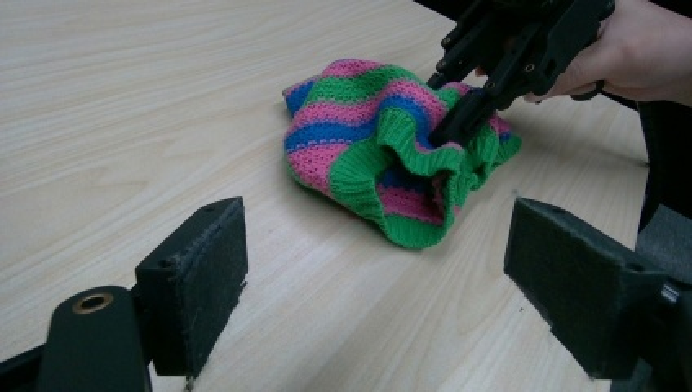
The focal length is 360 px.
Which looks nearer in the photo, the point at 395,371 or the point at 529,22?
the point at 395,371

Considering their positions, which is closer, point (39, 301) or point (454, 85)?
point (39, 301)

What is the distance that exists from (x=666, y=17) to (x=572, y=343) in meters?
0.256

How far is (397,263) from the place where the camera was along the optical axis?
0.188 metres

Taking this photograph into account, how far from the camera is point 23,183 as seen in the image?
0.172m

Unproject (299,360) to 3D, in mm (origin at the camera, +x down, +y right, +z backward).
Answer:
(67, -19, -145)

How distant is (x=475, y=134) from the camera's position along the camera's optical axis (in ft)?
0.724

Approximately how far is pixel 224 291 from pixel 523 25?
0.784ft

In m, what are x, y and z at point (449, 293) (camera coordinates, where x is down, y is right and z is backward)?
(0.050, 0.053, -0.182)

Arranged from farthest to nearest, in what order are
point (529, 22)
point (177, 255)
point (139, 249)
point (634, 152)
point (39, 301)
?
point (634, 152), point (529, 22), point (139, 249), point (39, 301), point (177, 255)

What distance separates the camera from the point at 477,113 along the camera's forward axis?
0.689 ft

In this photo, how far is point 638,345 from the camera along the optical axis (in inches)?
2.61

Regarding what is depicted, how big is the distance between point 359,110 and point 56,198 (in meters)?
0.163

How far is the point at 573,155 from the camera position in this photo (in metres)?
0.304

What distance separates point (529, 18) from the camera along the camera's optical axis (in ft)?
0.688

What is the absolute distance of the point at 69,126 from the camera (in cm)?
20.2

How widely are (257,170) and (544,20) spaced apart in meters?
0.185
